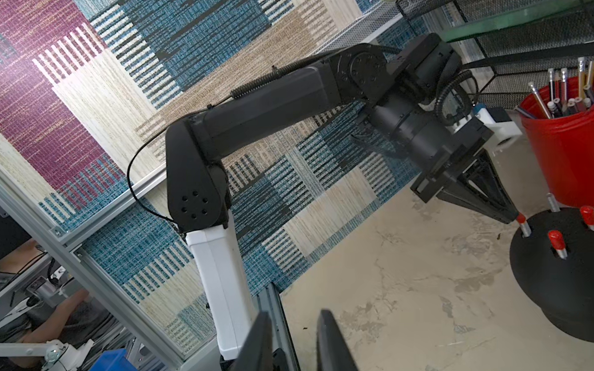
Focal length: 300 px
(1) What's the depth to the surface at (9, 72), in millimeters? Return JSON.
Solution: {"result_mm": 580}
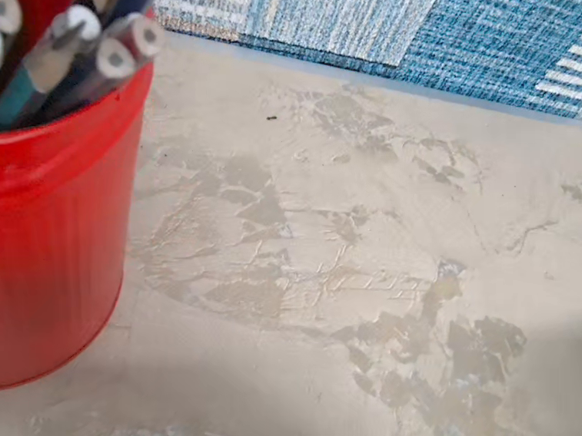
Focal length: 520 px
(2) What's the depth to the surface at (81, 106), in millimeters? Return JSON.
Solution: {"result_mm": 118}
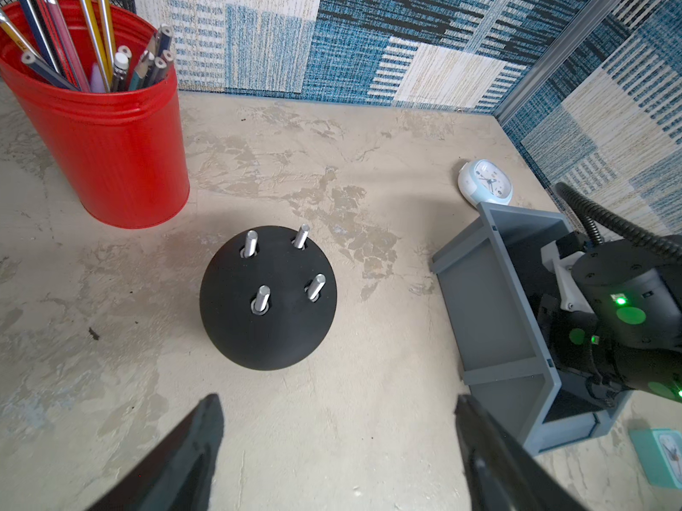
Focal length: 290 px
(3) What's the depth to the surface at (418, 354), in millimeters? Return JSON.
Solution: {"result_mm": 352}
